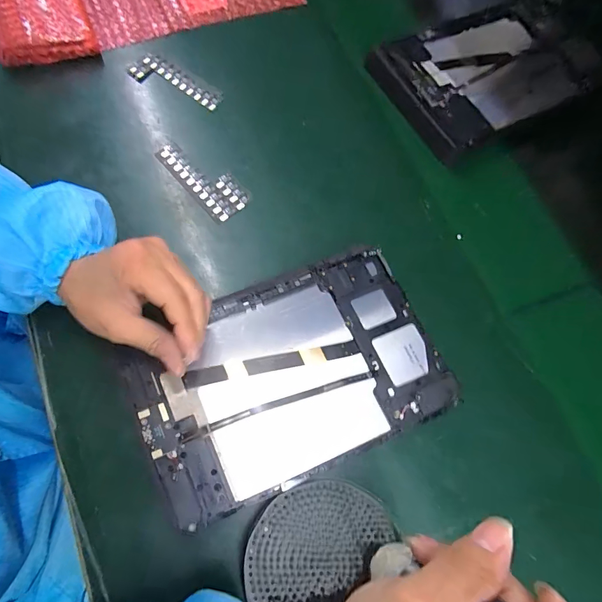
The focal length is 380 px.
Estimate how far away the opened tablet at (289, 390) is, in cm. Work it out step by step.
Opposite edges: (145, 448), (416, 315)
Actual size ≈ 23.9 cm
Size in the image = √((416 - 145)² + (448 - 315)²) = 302 px
Depth = focal length · actual size / size in the image = 380 · 23.9 / 302 = 30.1 cm
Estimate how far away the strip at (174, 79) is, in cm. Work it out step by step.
Opposite edges: (131, 64), (222, 100)
Actual size ≈ 10.2 cm
Size in the image = √((222 - 131)² + (100 - 64)²) = 98 px
Depth = focal length · actual size / size in the image = 380 · 10.2 / 98 = 39.6 cm
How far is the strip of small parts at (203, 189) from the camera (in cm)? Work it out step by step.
Opposite edges: (167, 144), (233, 215)
Actual size ≈ 9.5 cm
Size in the image = √((233 - 167)² + (215 - 144)²) = 97 px
Depth = focal length · actual size / size in the image = 380 · 9.5 / 97 = 37.2 cm
